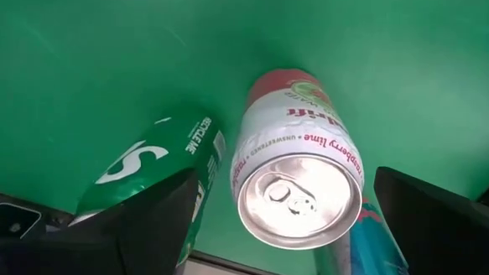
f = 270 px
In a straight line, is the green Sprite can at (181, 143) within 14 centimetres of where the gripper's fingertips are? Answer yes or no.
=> yes
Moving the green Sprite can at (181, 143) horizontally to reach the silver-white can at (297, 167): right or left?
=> right
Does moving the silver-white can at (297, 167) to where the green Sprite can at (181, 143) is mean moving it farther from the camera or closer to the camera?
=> farther
